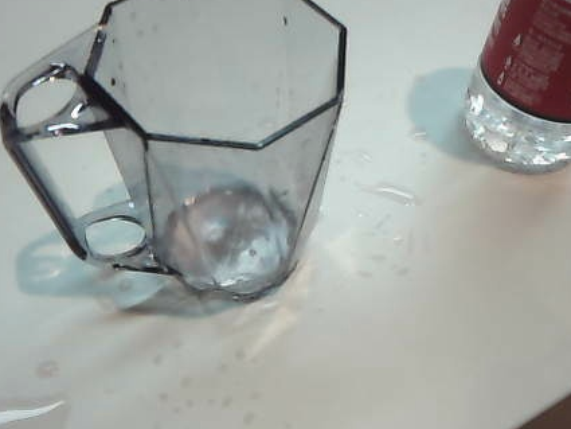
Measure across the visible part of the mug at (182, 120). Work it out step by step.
True size ≈ 9.8 cm
Endpoints: (11, 81), (329, 155)
Size in pixels = √((329 - 11)² + (155 - 81)²) = 326 px
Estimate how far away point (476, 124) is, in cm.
30.3
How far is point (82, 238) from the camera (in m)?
0.23
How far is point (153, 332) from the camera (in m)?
0.24
